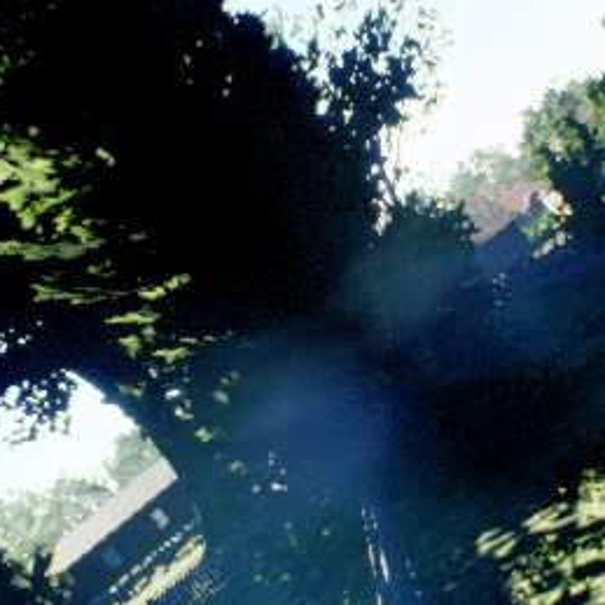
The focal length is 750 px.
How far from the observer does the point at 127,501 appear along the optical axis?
63426 millimetres

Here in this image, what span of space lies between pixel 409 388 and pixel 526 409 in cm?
238

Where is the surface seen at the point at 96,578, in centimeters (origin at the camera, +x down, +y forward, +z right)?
(2264, 6106, -1653)

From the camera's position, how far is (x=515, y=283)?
1595 inches

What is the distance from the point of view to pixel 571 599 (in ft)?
23.3

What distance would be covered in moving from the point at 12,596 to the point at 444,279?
74.0ft

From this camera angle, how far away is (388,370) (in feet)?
48.0

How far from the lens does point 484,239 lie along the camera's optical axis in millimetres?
66910

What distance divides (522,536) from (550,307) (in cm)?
2310

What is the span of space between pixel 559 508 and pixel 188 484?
102 ft

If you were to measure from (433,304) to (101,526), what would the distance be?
55244mm

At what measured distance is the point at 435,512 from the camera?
13581 millimetres

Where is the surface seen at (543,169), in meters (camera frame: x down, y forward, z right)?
(-10.84, 61.31, 20.09)

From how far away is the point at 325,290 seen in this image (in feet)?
44.3

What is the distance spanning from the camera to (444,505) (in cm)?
1354

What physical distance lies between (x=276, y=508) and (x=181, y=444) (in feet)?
84.3

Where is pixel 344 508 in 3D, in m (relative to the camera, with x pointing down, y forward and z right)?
(3.69, 13.04, 0.78)

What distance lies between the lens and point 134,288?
13.9 metres
